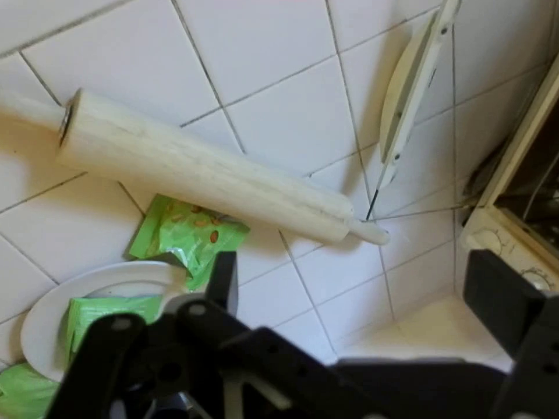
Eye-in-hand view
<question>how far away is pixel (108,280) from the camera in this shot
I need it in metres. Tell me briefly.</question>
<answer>Pixel (108,280) lies at roughly 0.428 m from the camera.</answer>
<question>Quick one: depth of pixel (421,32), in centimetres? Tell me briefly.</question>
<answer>From the viewpoint of this photo, pixel (421,32) is 37.4 cm away.</answer>
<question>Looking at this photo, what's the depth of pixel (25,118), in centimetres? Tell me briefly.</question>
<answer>The estimated depth of pixel (25,118) from the camera is 29.6 cm.</answer>
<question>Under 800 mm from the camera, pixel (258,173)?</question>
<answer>Yes.</answer>
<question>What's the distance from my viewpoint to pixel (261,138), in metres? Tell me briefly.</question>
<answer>In this image, the depth of pixel (261,138) is roughly 0.404 m.</answer>
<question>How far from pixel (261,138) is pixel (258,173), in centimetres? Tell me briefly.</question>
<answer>A straight line from pixel (258,173) to pixel (261,138) would be 4.4 cm long.</answer>
